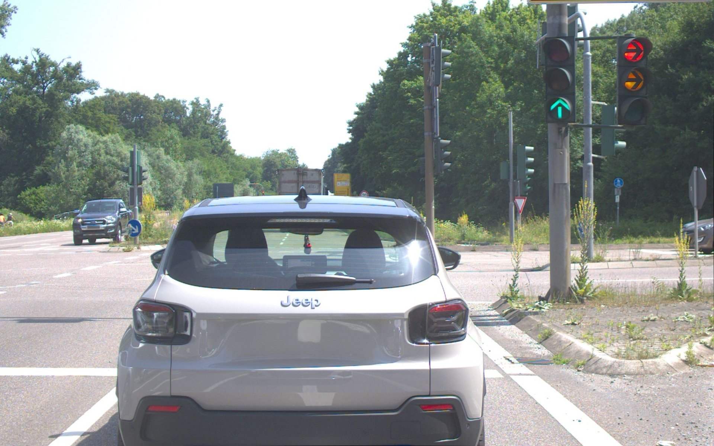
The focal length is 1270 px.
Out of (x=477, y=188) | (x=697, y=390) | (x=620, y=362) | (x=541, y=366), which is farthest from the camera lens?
(x=477, y=188)

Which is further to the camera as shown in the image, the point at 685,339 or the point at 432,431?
the point at 685,339

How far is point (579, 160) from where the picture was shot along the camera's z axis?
209 ft

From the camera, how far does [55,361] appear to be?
11979 mm

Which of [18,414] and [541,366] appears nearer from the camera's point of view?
[18,414]

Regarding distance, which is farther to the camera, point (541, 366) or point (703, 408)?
point (541, 366)

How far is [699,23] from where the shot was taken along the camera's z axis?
56.6 metres

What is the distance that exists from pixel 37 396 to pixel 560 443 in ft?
13.6

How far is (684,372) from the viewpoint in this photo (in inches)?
429

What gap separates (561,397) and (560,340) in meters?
3.60

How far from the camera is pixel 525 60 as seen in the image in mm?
64754

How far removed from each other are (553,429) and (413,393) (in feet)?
10.6

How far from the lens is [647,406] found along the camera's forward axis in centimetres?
953

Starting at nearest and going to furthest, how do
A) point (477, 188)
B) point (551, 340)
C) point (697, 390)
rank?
point (697, 390) → point (551, 340) → point (477, 188)

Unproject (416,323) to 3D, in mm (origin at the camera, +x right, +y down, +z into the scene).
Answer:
(272, 460, 5606)

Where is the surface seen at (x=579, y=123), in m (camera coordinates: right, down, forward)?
(11.22, -4.70, 63.46)

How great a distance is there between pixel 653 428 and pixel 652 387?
1934 millimetres

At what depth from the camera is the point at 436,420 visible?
5.57 meters

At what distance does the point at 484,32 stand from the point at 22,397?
6240 centimetres

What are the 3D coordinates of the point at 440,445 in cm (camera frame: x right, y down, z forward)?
(38, 99, 556)

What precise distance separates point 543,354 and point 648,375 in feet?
6.89

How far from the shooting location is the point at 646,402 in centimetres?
974

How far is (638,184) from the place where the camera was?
56.1 metres
